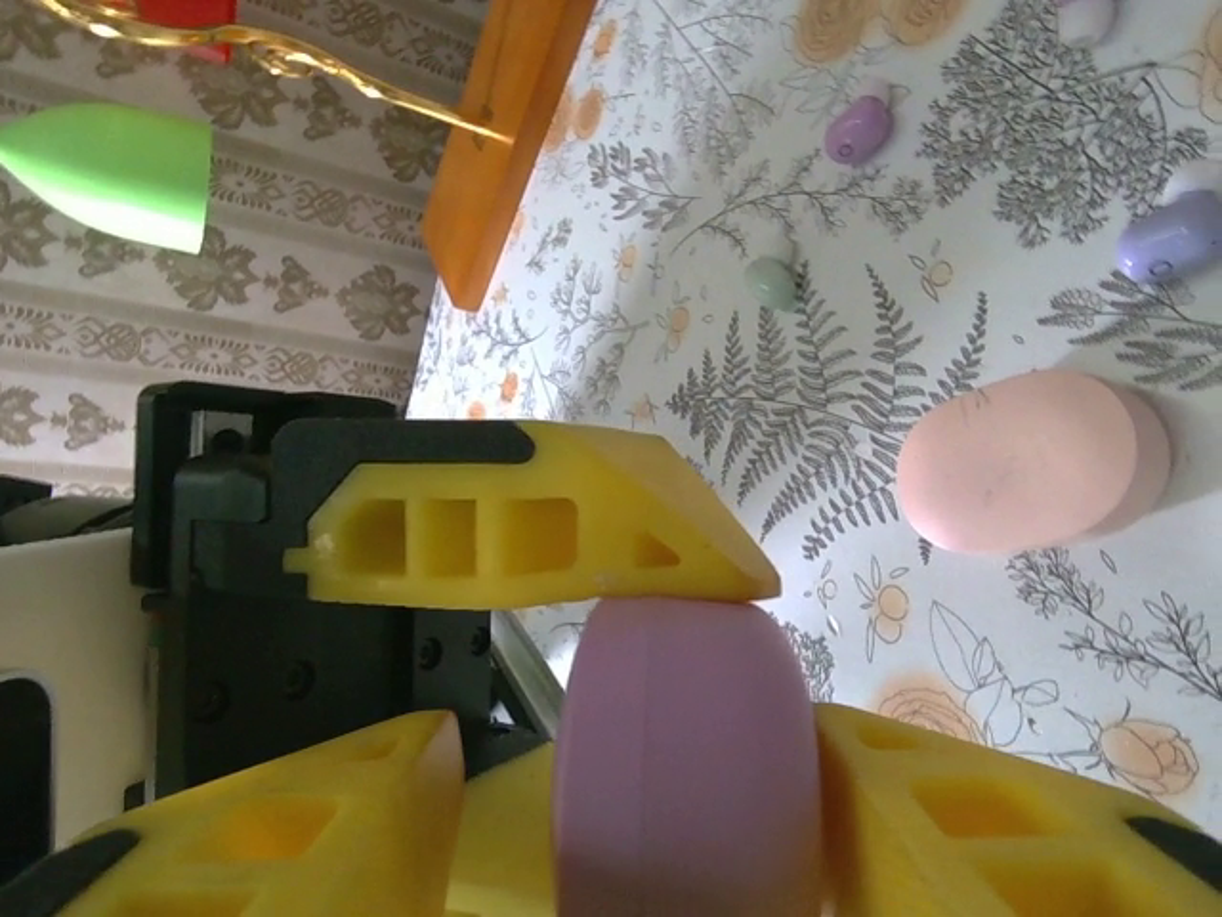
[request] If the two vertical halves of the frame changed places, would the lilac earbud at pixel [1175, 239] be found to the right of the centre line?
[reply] no
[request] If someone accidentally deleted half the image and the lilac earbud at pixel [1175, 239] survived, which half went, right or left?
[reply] left
